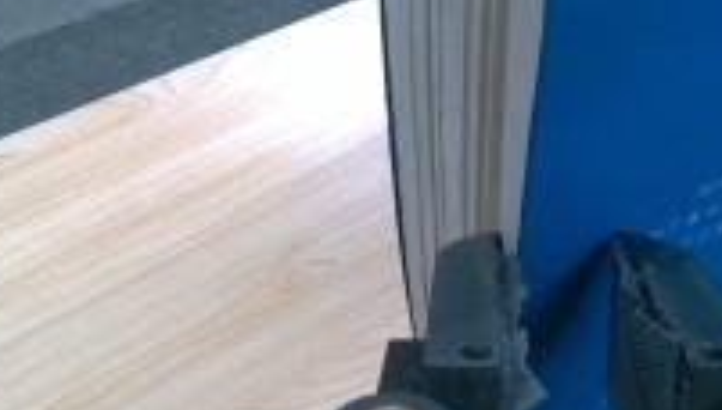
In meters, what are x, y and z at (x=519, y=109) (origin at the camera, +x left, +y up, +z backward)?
(-0.017, 0.010, -0.084)

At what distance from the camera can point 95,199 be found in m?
0.451

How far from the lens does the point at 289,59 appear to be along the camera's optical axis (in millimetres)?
530

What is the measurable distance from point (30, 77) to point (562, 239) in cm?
148.5

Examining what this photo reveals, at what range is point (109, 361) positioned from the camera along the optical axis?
38.4 centimetres

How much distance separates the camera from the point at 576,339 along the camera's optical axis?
4.45 inches

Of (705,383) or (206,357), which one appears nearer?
(705,383)

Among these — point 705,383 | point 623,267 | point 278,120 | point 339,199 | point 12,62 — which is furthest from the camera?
point 12,62

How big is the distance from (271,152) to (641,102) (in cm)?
39.5

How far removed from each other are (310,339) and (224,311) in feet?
0.152

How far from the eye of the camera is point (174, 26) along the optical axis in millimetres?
1544

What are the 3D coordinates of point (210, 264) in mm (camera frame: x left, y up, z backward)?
(76, -31, -420)

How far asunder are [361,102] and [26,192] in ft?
0.642

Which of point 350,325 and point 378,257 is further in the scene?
point 378,257

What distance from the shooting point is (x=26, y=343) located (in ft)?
1.284

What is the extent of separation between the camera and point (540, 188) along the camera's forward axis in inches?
3.48

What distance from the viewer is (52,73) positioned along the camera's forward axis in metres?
1.454

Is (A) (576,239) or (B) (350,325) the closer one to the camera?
(A) (576,239)

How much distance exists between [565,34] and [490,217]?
30 mm

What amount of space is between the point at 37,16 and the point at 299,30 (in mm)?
1171

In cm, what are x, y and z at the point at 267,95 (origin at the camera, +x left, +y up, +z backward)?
(5.6, 6.8, -50.7)

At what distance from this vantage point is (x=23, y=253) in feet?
1.403

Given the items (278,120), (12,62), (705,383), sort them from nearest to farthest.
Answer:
1. (705,383)
2. (278,120)
3. (12,62)
